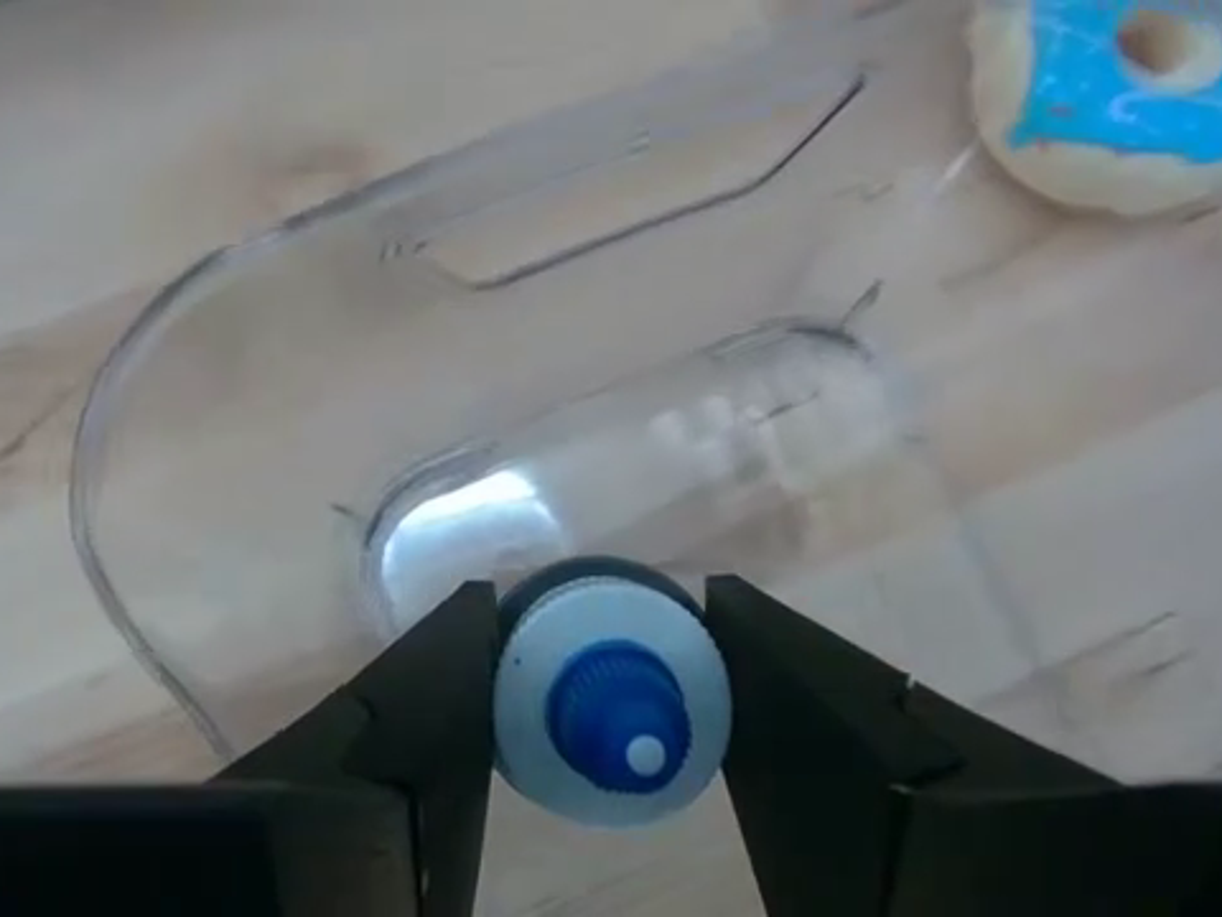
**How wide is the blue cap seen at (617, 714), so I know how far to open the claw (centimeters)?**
Somewhere near 1.4 centimeters.

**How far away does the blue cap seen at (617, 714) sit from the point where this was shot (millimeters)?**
It's 79 millimeters away.

